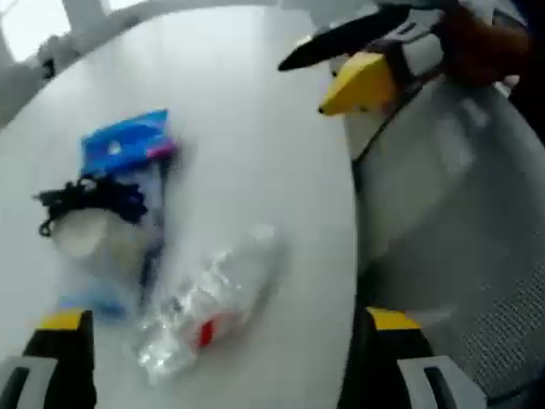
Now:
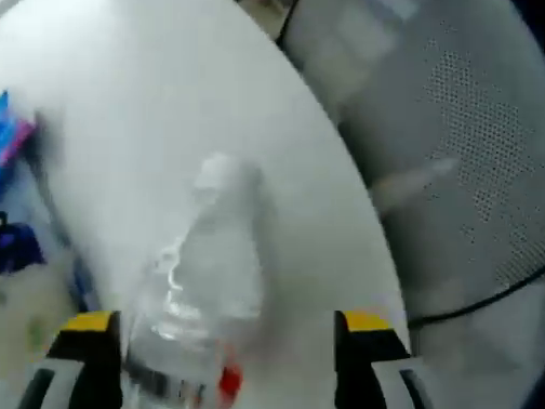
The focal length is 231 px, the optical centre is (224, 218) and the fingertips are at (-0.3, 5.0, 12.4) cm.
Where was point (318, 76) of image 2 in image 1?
[376, 199]
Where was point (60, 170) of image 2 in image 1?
[178, 182]
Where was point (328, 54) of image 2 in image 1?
[386, 184]
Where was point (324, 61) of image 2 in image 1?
[385, 189]
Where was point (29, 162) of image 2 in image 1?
[161, 165]
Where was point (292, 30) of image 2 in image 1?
[371, 155]
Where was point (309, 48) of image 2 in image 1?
[377, 171]
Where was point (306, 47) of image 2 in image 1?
[375, 172]
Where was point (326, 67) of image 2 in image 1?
[385, 195]
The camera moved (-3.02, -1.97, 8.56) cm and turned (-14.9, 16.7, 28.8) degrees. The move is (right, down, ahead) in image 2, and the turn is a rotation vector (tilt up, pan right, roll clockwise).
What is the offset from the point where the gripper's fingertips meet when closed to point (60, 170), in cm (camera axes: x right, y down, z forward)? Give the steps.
In image 1: (178, 182)
Lens distortion: too large to triangulate
Depth by eye ≈ 14.6 cm
Right of the camera ≈ -13.0 cm
Down from the camera ≈ -3.8 cm
Offset = (right, down, depth) - fingertips = (-13.0, -3.8, 14.6) - (-0.3, 5.0, 12.4) = (-12.7, -8.8, 2.2) cm
If I closed now, would that point be between the fingertips? no
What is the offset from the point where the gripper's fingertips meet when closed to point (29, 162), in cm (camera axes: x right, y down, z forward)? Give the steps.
In image 1: (161, 165)
Lens distortion: too large to triangulate
Depth by eye ≈ 14.1 cm
Right of the camera ≈ -16.8 cm
Down from the camera ≈ -4.8 cm
Offset = (right, down, depth) - fingertips = (-16.8, -4.8, 14.1) - (-0.3, 5.0, 12.4) = (-16.5, -9.8, 1.7) cm
If I closed now, would that point be between the fingertips? no
